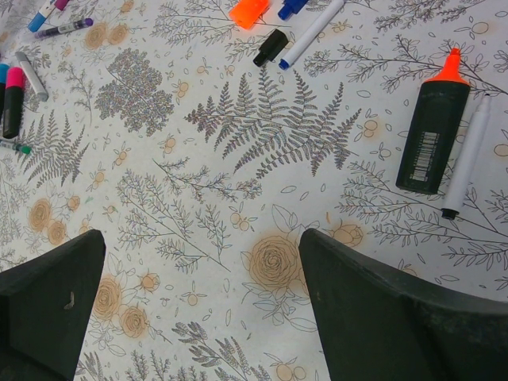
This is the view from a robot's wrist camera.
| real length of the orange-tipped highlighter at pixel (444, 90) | 0.102 m. |
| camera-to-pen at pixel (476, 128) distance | 0.217 m. |
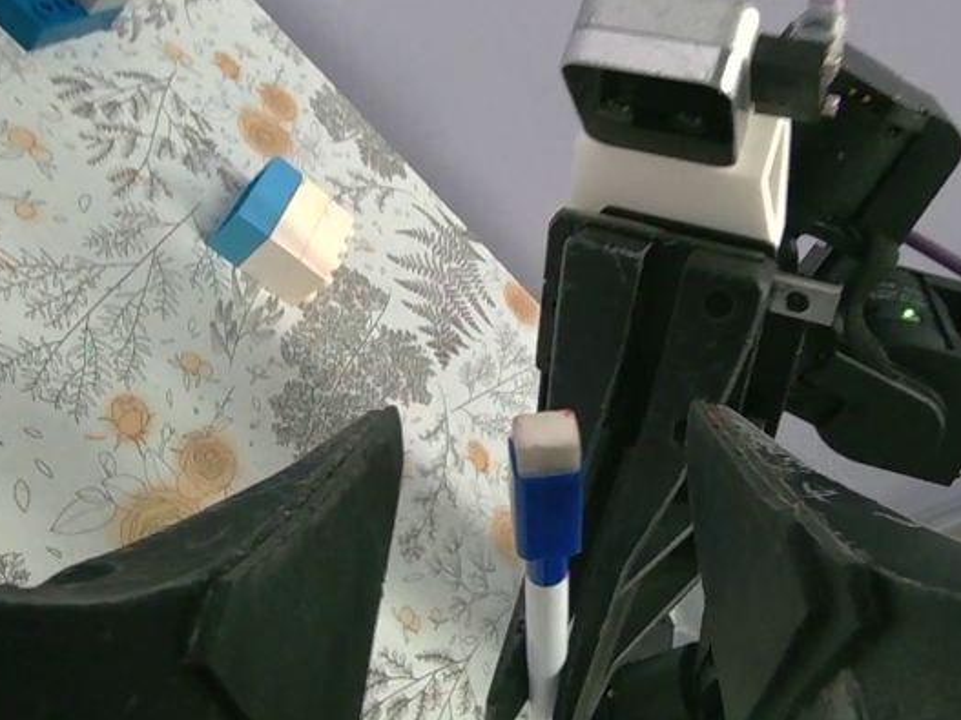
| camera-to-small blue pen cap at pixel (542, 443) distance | 0.138 m. |
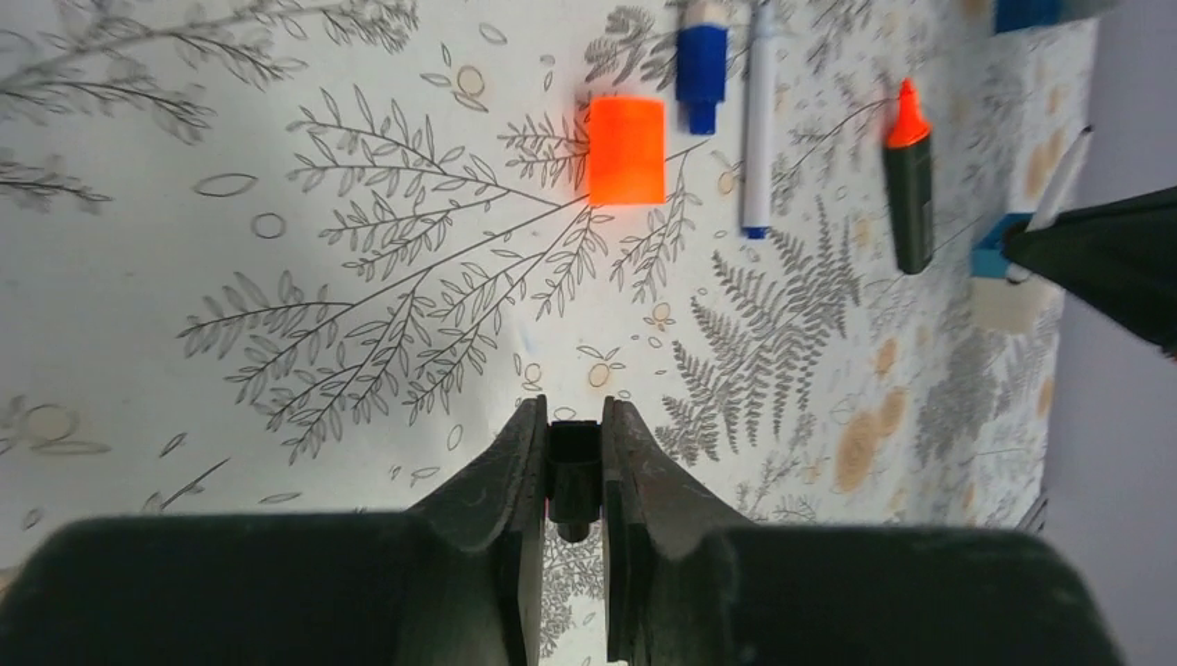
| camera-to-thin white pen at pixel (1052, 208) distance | 0.298 m. |
